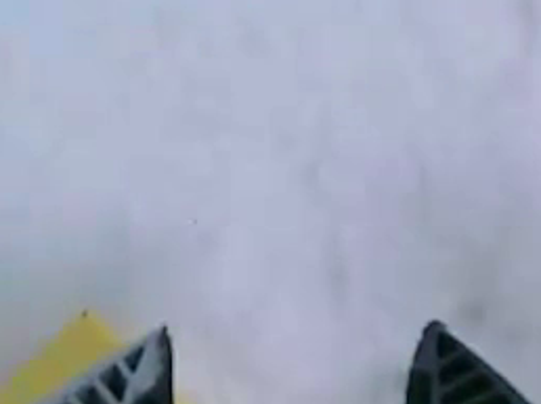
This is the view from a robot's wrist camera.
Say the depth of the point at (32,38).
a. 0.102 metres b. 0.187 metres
b.
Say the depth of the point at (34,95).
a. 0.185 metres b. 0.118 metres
a.
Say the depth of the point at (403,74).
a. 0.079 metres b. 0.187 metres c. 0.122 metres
b.
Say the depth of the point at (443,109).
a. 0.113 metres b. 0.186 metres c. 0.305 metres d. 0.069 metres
b.
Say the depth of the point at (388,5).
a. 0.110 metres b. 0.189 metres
b.
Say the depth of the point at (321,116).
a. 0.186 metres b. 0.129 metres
a.
